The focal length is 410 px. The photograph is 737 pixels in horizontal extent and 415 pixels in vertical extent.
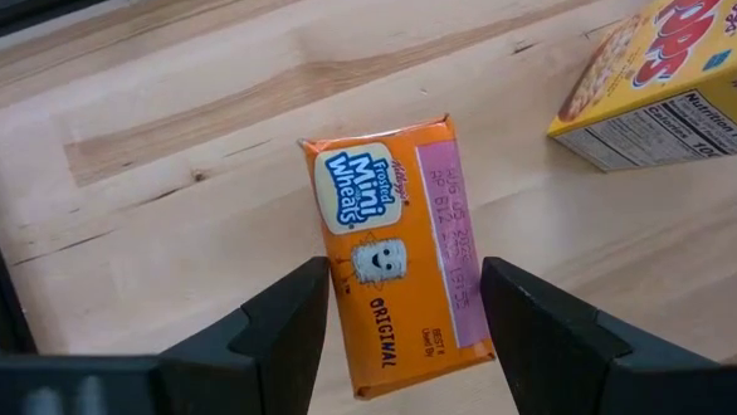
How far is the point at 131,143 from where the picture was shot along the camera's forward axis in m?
0.228

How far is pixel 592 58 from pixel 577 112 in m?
0.047

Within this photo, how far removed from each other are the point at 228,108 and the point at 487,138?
0.149 metres

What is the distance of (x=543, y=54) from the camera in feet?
0.774

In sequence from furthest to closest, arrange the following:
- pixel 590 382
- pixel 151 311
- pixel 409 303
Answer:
pixel 151 311
pixel 409 303
pixel 590 382

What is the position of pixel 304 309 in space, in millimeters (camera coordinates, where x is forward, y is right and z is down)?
(78, -12, 20)

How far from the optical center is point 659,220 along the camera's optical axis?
0.236 m

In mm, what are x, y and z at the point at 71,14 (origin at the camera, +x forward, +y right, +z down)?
(227, -167, -108)

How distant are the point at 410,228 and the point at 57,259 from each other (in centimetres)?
22.1

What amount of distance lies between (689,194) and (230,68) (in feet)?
0.912

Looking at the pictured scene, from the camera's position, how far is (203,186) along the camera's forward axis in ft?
0.752

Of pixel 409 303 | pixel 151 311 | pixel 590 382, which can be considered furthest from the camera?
pixel 151 311

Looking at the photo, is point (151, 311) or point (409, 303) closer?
point (409, 303)

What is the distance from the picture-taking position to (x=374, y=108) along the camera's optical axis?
23.2 centimetres

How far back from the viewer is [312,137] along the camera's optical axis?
0.758 feet

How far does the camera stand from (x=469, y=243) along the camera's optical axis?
11.0cm

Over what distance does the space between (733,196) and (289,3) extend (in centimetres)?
28.5

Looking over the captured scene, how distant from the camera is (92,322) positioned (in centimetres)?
22.6

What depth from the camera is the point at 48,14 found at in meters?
0.225

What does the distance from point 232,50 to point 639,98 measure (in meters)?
0.204

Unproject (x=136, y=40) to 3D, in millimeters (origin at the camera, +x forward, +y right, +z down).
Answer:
(229, -131, -94)

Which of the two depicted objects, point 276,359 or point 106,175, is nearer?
point 276,359

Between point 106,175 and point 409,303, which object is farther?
point 106,175
